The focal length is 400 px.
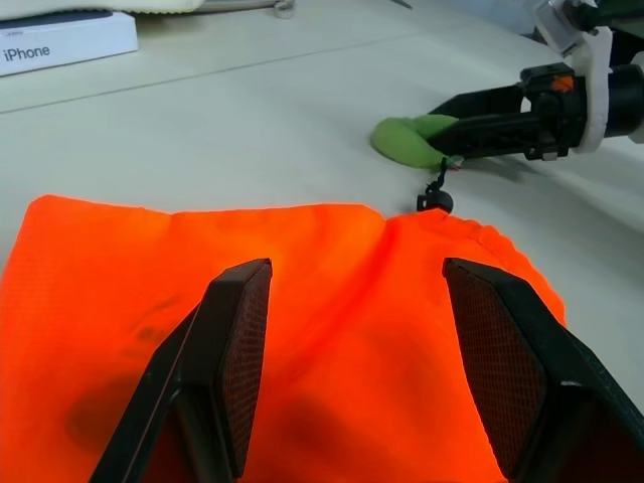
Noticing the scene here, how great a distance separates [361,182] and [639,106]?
17.4cm

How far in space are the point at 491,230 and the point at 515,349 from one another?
0.145 meters

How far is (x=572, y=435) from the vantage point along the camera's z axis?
0.199 feet

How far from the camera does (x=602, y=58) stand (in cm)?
23.5

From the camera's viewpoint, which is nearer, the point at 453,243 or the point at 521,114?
the point at 453,243

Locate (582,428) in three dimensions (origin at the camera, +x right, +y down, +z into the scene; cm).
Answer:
(4.0, 2.8, 6.0)

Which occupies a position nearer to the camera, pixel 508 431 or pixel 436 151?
pixel 508 431

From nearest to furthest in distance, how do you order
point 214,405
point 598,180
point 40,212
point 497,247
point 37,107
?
point 214,405, point 40,212, point 497,247, point 37,107, point 598,180

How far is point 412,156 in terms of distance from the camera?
279 mm

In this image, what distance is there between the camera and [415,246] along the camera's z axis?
0.172 m

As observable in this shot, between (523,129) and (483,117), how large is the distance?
0.027 metres

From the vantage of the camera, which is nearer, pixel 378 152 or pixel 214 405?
pixel 214 405

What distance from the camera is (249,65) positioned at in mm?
354

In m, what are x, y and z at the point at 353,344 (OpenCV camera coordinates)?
(0.011, 0.034, 0.132)

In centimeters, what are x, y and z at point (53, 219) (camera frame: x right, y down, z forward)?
(-9.9, -0.9, 14.6)

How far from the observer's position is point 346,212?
177mm

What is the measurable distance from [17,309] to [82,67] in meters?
0.248

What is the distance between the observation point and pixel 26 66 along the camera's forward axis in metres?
0.275

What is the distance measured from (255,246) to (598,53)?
0.237 metres

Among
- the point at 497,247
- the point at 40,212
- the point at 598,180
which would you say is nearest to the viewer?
the point at 40,212

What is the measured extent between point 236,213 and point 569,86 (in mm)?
226

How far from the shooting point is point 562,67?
0.263 meters

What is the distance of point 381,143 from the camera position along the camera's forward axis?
28.5 cm
